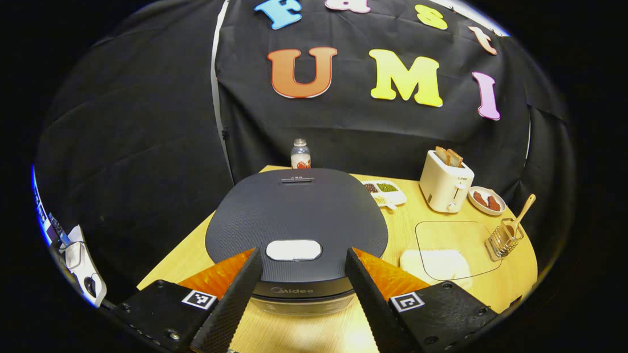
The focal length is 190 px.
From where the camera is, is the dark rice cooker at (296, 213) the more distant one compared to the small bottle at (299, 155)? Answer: no
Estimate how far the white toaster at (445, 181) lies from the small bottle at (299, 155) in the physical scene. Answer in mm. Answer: 431 mm
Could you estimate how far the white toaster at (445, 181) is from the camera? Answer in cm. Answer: 40.2 cm
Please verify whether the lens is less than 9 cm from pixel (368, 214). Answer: no
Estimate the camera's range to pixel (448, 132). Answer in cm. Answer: 61.7 cm
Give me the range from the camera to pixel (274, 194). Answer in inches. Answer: 9.2 in
